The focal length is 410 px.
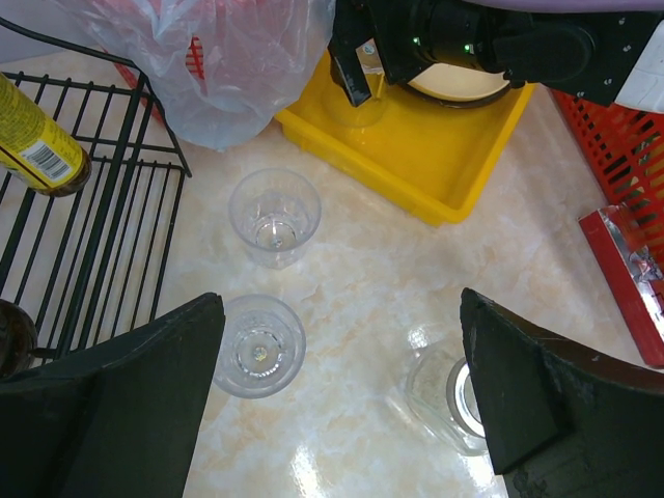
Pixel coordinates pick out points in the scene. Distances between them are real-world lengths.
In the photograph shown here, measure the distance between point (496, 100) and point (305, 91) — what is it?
0.816 ft

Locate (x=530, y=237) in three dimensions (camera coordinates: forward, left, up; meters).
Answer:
(0.498, -0.239, 0.015)

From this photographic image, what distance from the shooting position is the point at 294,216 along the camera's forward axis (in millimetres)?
449

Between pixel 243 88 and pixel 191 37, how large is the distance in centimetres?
5.7

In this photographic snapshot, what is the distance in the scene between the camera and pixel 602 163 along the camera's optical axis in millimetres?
521

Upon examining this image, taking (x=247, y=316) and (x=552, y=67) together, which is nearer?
(x=552, y=67)

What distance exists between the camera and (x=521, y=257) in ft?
1.598

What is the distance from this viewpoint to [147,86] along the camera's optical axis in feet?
1.045

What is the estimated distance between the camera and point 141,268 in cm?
41.9

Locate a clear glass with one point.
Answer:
(274, 216)

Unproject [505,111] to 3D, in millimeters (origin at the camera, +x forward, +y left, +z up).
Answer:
(509, -213, 175)

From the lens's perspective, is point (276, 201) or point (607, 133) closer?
point (276, 201)

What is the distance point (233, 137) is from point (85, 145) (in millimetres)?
218

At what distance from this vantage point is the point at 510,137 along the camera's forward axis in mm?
545

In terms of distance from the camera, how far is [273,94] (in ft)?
1.050

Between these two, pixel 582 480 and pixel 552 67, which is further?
pixel 552 67

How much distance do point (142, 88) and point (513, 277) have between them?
0.424 metres

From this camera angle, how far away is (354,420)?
15.85 inches
